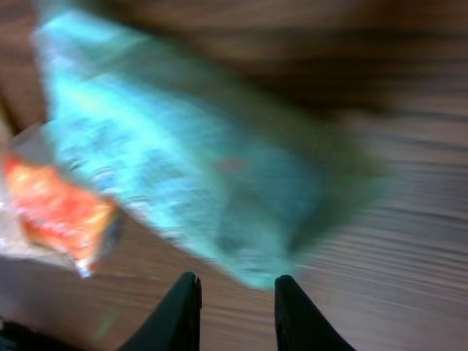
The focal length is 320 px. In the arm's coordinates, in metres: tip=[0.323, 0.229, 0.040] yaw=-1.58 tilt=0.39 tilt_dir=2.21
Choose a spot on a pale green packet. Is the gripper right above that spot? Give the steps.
Pale green packet: at (239, 175)
Where the gripper would land: (265, 236)
Offset right in the picture ≈ -0.012 m
Offset up in the picture ≈ 0.019 m
Picture right, in the arm's axes = (cos(yaw), sin(yaw)) = (cos(-1.58), sin(-1.58)) = (-0.009, -1.000)
Picture up, in the arm's axes = (-sin(yaw), cos(yaw)) = (1.000, -0.009)
Move = offset right × picture right + offset up × picture up = -0.012 × (-0.009, -1.000) + 0.019 × (1.000, -0.009) = (0.019, 0.012) m
Target = tip + move = (0.323, 0.229) + (0.019, 0.012) = (0.342, 0.241) m
Distance to move = √(0.019² + 0.012²) = 0.022 m
Lined up (within 0.02 m)? 0.022 ≥ 0.02, so no
